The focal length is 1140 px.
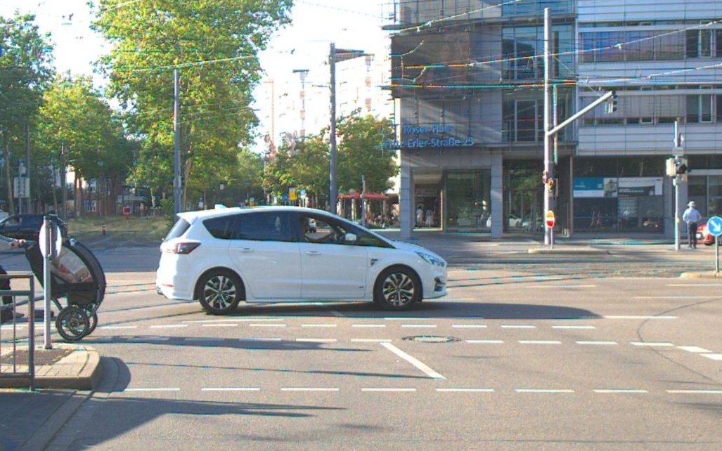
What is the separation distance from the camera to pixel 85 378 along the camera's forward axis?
994 centimetres

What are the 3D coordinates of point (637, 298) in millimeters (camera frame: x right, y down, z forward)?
(4860, 1221, 20324)

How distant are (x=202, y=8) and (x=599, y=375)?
55.3 metres

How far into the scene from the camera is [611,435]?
8203 mm

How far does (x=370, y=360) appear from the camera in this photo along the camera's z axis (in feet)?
39.5

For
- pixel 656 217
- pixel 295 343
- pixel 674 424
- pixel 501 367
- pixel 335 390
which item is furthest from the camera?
pixel 656 217

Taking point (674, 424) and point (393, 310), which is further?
point (393, 310)

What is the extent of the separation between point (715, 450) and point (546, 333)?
289 inches

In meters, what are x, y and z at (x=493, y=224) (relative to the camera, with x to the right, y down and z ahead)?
(7.29, -0.07, 63.53)

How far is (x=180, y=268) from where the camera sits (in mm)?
17770

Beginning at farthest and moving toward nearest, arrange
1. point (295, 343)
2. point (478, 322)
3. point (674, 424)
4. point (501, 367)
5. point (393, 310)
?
1. point (393, 310)
2. point (478, 322)
3. point (295, 343)
4. point (501, 367)
5. point (674, 424)

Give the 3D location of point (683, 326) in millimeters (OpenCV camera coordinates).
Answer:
(4507, 1342, 16217)

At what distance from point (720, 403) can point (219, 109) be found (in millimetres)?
68597

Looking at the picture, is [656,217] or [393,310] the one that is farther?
[656,217]

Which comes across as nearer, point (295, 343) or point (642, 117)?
point (295, 343)

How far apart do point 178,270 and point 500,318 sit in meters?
5.08

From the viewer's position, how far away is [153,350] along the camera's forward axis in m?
12.8

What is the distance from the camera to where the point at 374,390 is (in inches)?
397

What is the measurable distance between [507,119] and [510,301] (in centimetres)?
4315

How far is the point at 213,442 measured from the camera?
7.70 meters

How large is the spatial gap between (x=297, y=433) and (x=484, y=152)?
185 feet

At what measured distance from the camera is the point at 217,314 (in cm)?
1778

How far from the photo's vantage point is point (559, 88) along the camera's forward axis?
6295 cm
